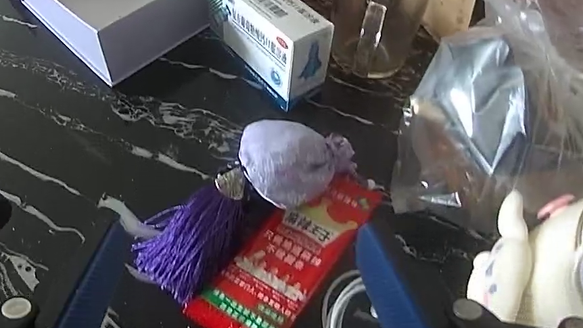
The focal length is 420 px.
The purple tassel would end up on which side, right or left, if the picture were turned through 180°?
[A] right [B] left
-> [A] right
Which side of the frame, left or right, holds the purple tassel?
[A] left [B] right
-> [A] left
